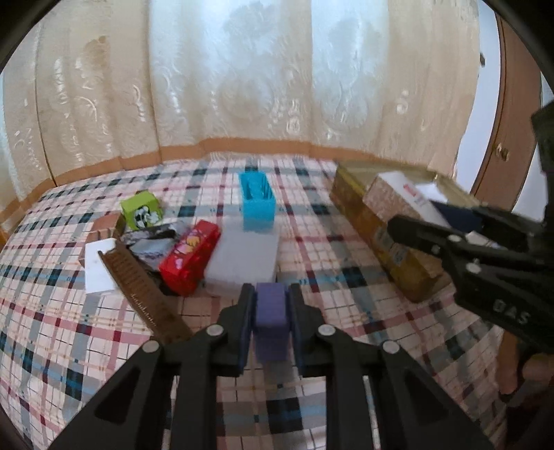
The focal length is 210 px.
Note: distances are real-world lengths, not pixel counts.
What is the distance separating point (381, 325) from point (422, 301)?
59 millimetres

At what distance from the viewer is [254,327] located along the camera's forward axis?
98 millimetres

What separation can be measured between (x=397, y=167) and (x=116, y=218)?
42.7cm

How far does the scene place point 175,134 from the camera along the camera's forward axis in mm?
307

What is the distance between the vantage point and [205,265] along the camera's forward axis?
0.166 m

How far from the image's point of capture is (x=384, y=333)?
142 millimetres

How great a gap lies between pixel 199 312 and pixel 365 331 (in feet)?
0.429

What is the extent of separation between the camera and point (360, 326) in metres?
0.148

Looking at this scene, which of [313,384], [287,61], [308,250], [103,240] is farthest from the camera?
[287,61]

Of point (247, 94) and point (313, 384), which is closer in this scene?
point (313, 384)

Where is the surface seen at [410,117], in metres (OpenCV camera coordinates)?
(0.297, -0.254, 0.326)

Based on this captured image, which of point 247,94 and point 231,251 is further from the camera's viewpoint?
point 247,94

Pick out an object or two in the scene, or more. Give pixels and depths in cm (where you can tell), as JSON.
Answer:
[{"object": "red box", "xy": [190, 253], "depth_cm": 15.4}, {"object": "clear plastic case", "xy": [244, 258]}, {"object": "purple block", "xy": [271, 318], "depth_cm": 9.9}, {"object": "green box", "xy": [142, 209], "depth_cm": 19.9}, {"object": "checked table", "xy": [52, 305]}, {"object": "blue box", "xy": [258, 204], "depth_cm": 19.7}]

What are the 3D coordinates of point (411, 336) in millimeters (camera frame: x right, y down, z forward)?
(120, 86, 137)

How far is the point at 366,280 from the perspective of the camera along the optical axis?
18.3 cm

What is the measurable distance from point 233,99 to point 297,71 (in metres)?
0.118

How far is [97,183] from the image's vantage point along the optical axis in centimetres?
29.5

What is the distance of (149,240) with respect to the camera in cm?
14.8
